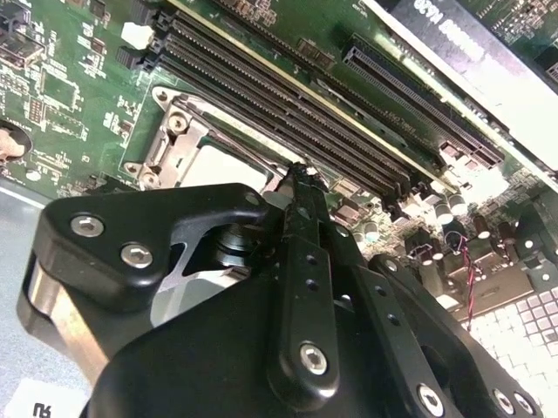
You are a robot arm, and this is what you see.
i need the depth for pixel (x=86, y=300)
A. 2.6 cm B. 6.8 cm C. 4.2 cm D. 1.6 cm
B
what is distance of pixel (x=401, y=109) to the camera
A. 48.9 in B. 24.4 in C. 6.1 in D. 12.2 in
C
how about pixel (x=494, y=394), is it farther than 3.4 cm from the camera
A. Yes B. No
A
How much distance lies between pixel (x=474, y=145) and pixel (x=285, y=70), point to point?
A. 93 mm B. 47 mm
A
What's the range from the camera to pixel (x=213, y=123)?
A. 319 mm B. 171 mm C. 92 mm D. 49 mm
B
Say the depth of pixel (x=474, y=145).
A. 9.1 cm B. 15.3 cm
B
